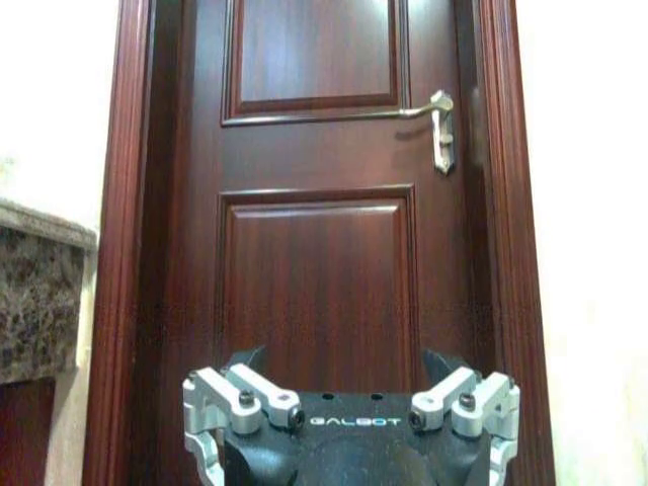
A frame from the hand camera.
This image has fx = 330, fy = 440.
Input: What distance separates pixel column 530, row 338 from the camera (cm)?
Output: It's about 54.8 cm away.
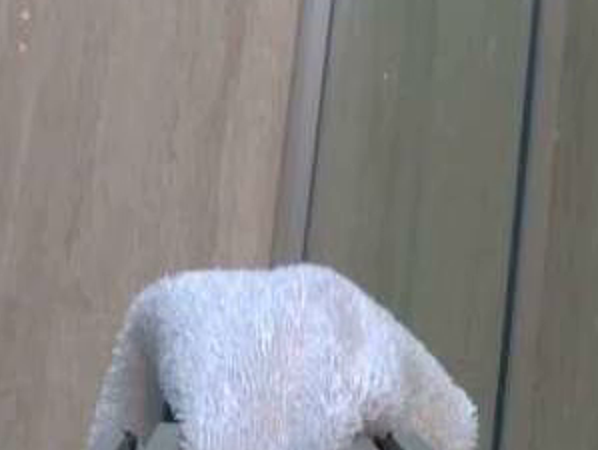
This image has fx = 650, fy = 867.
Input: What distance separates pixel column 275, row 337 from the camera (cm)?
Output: It's about 17.7 cm away.
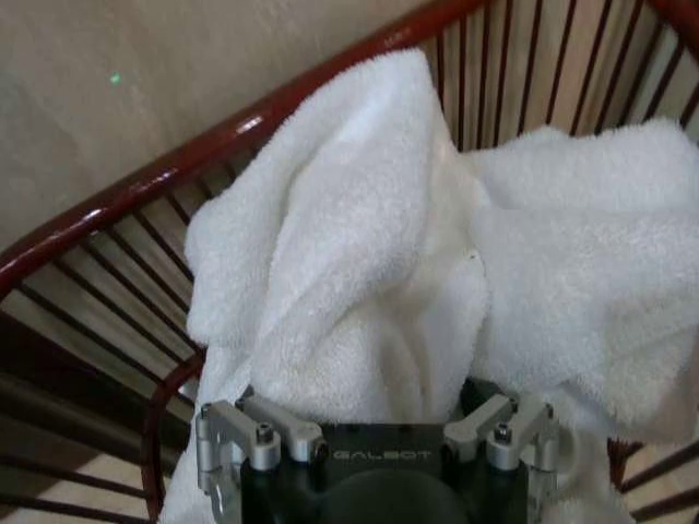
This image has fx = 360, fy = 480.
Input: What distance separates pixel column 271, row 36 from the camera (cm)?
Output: It's about 20.8 cm away.
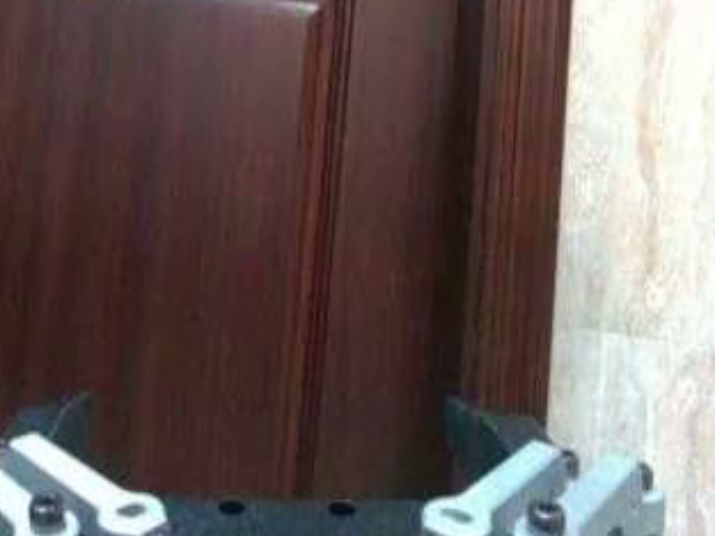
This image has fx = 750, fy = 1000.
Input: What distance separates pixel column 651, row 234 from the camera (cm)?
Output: It's about 71.8 cm away.
